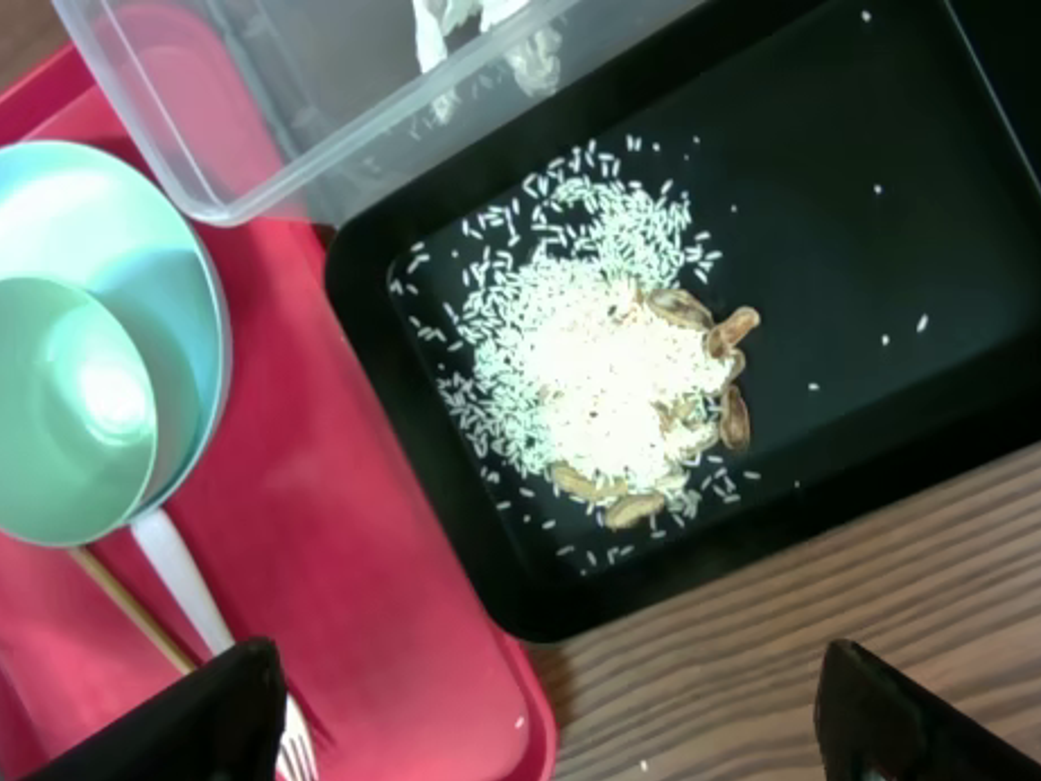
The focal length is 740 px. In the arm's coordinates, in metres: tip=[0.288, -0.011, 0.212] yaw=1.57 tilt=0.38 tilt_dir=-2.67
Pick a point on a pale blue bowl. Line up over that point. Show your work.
Pale blue bowl: pixel (50, 213)
Where the gripper would land: (645, 444)
Gap right in the image ≈ -0.286 m
Gap up in the image ≈ 0.104 m
Image right, in the arm's axes = (cos(yaw), sin(yaw)) = (cos(1.57), sin(1.57)) = (0.001, 1.000)
Image up, in the arm's axes = (-sin(yaw), cos(yaw)) = (-1.000, 0.001)
Move = gap right · image right + gap up · image up = -0.286 · (0.001, 1.000) + 0.104 · (-1.000, 0.001) = (-0.104, -0.286) m
Goal = tip + move = (0.288, -0.011) + (-0.104, -0.286) = (0.184, -0.297) m
Length of the move = √((-0.104)² + (-0.286)²) = 0.304 m
Lined up already (within 0.02 m)? 0.304 ≥ 0.02, so no
